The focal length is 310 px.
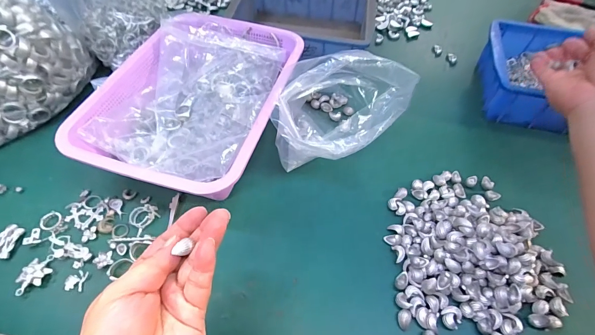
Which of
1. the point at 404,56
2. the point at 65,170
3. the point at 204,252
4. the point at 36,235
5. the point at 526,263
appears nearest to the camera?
the point at 204,252

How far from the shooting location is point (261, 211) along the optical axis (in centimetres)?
39.1

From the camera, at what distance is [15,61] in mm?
387

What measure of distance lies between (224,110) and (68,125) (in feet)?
0.589

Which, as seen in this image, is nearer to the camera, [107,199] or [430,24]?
[107,199]

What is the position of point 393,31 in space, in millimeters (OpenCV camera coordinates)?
(187, -263, 597)

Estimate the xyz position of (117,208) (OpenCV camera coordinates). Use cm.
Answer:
(-22.4, 5.1, 38.2)

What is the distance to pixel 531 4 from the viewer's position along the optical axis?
637 millimetres

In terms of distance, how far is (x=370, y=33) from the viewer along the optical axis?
48.7cm

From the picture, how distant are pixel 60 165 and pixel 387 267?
0.442 meters

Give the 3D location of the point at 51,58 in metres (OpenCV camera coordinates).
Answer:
(-0.333, -0.148, 0.417)

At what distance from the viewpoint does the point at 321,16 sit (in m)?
0.613

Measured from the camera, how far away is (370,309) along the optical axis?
324 mm

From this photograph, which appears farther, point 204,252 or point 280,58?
point 280,58

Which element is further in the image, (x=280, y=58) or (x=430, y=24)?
(x=430, y=24)

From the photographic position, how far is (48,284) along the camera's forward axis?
0.329 meters

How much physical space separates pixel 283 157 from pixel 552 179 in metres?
0.345

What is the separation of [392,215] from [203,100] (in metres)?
0.302

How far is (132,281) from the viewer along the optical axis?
0.202 metres

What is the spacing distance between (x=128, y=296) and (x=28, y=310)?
0.220m

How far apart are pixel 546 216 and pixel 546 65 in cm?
18.1

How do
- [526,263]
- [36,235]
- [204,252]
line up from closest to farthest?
[204,252]
[526,263]
[36,235]

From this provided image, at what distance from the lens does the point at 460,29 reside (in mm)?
599
